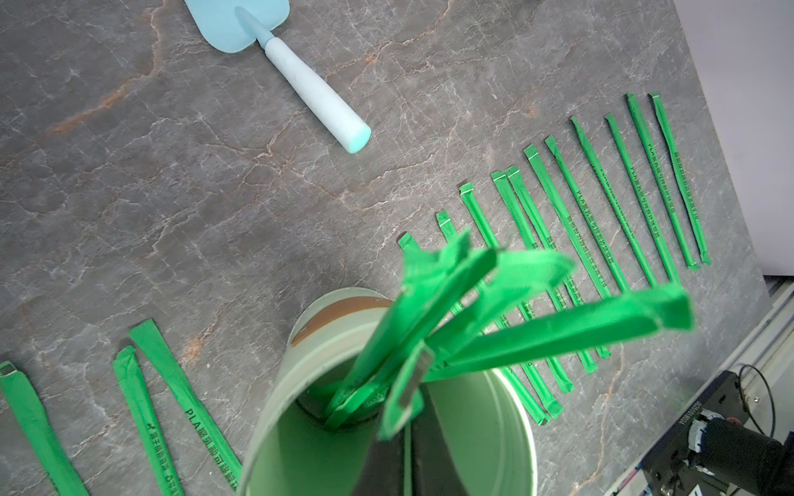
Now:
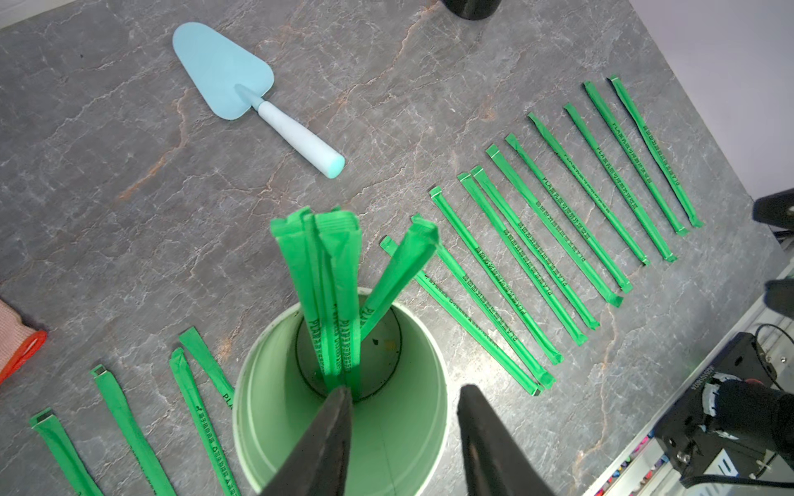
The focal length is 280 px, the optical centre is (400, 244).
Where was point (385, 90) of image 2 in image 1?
[422, 57]
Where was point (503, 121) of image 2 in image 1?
[544, 120]
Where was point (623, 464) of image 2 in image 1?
[611, 494]
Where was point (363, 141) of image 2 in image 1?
[391, 114]
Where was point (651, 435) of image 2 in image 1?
[639, 467]
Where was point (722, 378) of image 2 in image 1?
[709, 416]
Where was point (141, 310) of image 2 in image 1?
[76, 291]
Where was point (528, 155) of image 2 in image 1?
[565, 163]
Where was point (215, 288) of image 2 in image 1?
[186, 272]
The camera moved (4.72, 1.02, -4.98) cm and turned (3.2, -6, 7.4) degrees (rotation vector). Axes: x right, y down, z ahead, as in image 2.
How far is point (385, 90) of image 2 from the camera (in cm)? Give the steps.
Match in image 1: (422, 57)
Lens distortion: small, but non-square pixels can throw off triangulation
Depth by eye ~ 33.1 cm
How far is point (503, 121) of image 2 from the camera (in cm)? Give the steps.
Match in image 1: (544, 120)
Lens distortion: small
Corrected for the turn = (544, 120) rotated by (-3.2, 6, -7.4) degrees = (562, 112)
Parallax in x = 562 - 503 = 59 px
Pixels from centre = 562 - 400 = 162 px
Depth = (focal length * move right - pixels from centre * move ahead) / parallax = (280 * 4.72 - 162 * (-4.98)) / 59 = (1321.6 - (-806.76)) / 59 = 2128.36 / 59 = 36.1 cm
